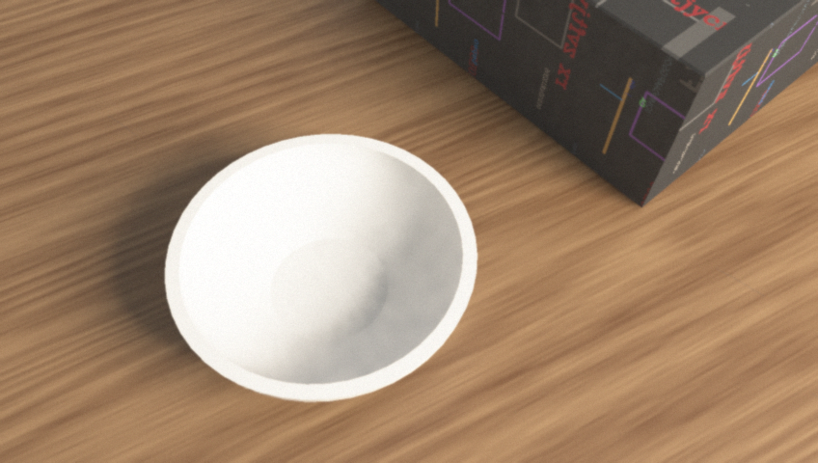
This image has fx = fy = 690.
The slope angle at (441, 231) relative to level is 52 degrees.
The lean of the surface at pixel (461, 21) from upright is 0 degrees.
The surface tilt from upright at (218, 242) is 46 degrees.
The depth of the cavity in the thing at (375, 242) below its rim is 26 millimetres.
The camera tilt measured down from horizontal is 56 degrees.
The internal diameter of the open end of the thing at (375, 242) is 96 millimetres.
